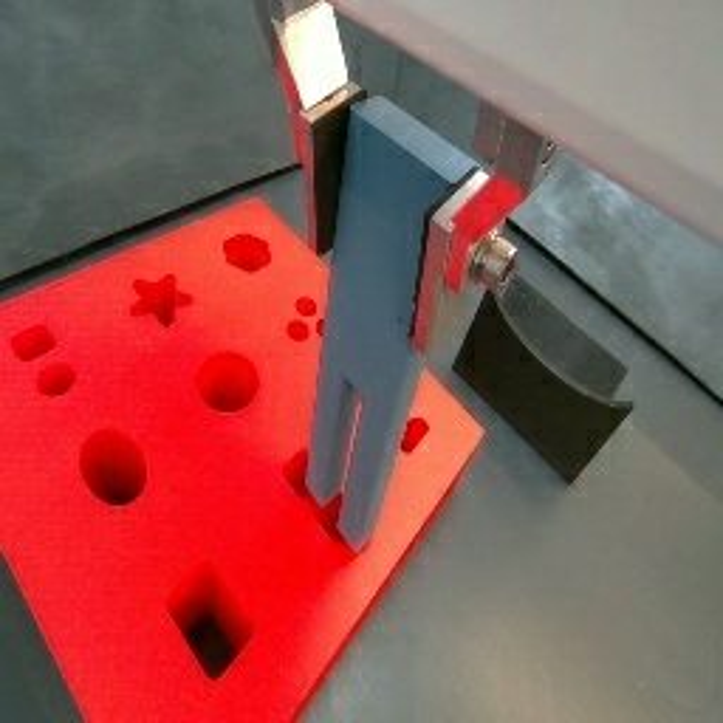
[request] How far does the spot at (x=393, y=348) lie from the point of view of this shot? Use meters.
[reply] about 0.148 meters
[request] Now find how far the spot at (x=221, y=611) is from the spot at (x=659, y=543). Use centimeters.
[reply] about 32.3 centimeters
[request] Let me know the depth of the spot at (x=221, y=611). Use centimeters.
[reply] about 21.3 centimeters
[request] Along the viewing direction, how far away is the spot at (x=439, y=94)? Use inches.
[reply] about 24.1 inches
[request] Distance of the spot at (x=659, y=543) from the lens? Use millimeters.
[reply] about 335 millimeters
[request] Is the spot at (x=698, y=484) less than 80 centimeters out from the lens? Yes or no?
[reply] yes
